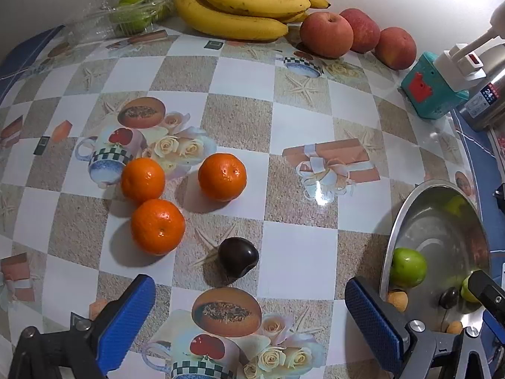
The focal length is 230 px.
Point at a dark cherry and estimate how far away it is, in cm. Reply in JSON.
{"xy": [238, 256], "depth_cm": 15.4}
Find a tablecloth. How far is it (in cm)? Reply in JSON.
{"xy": [300, 241], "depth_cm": 18.4}
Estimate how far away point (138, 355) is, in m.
0.141
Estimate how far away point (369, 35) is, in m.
0.233
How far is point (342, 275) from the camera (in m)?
0.180
